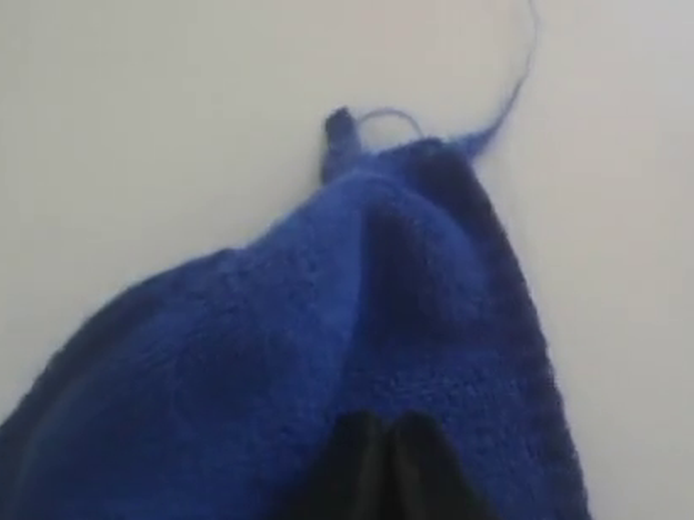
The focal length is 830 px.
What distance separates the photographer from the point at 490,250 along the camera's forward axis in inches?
4.97

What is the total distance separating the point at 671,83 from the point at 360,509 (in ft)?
0.293

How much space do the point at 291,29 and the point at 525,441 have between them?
0.078 meters

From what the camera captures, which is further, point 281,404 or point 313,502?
point 281,404

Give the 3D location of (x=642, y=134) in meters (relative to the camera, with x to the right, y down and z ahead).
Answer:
(0.048, -0.021, 0.134)

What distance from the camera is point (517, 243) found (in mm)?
132

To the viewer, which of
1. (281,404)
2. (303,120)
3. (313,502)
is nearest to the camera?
(313,502)

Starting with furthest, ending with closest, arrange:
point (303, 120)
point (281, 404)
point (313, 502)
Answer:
point (303, 120)
point (281, 404)
point (313, 502)

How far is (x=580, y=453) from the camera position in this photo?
12.5 cm

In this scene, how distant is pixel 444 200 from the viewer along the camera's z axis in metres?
0.128

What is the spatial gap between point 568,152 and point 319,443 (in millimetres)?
61

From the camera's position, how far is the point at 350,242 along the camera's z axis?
0.122 meters

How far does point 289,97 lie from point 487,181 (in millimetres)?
36

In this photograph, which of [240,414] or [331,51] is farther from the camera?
[331,51]

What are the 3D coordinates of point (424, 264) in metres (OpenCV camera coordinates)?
(0.011, 0.001, 0.122)

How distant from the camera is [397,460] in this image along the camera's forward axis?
0.329ft

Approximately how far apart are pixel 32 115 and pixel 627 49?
3.92 inches

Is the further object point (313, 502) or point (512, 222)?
point (512, 222)

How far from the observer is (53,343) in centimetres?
13.4

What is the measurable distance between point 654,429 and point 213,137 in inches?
3.30

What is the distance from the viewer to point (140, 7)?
144 millimetres

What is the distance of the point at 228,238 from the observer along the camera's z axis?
13.5cm

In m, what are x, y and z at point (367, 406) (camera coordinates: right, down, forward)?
(0.003, 0.021, 0.119)
